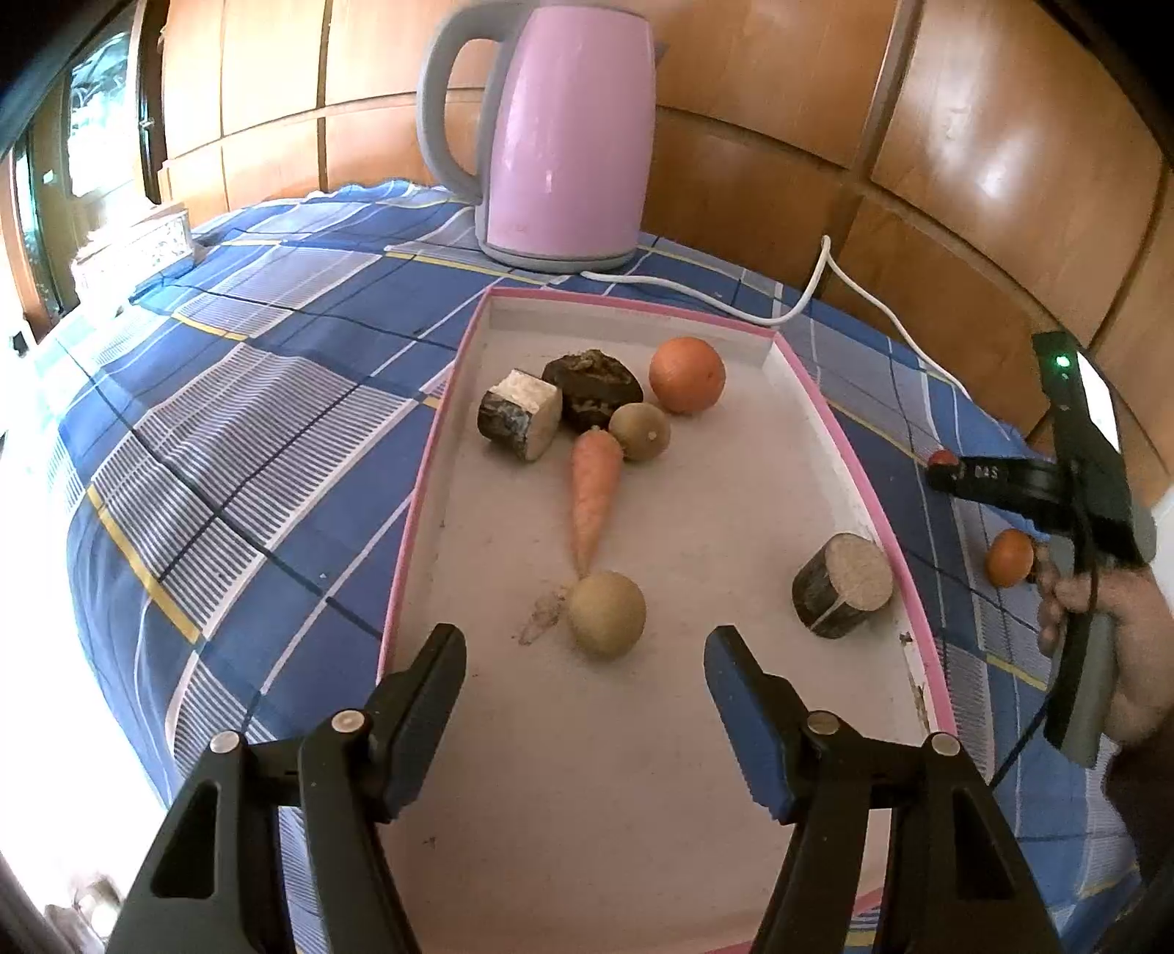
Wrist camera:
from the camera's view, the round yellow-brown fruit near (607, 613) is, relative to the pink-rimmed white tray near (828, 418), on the left.
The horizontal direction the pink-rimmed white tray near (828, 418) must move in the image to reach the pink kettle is left.
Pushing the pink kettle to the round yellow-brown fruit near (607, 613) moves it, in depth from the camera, closer
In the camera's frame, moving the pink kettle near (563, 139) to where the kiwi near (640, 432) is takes 38 mm right, 233 mm down and 58 mm back.
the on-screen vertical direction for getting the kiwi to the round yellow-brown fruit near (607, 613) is down
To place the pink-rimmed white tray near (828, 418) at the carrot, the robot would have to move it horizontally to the left in the image.
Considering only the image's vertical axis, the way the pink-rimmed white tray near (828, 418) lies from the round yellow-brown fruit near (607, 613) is up.
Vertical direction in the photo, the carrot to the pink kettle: up.
